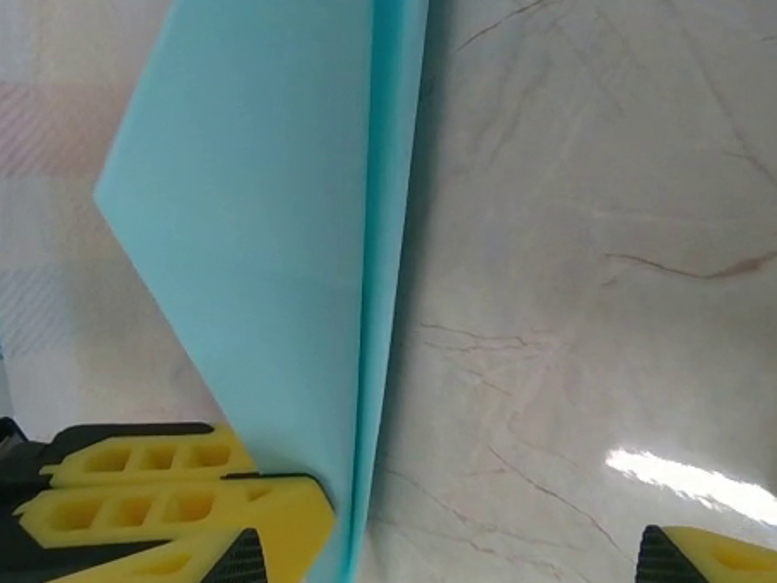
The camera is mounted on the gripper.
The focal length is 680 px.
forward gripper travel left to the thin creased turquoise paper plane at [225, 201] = 0.050 m
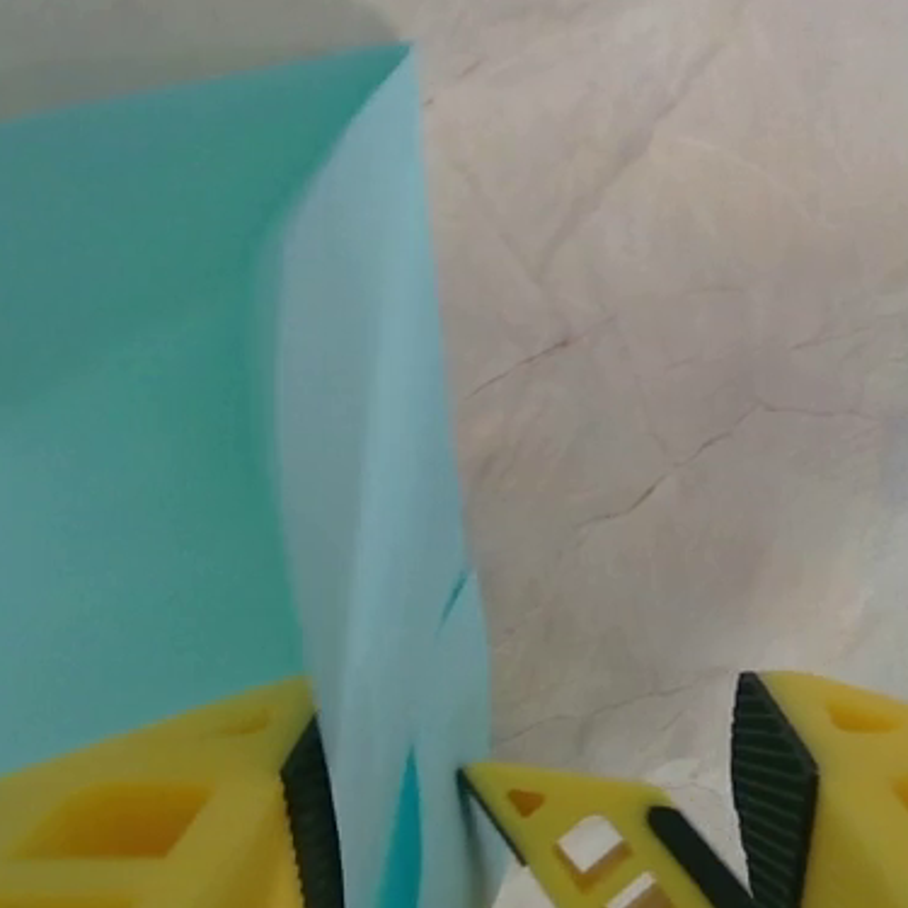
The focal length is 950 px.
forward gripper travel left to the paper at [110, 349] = 0.043 m
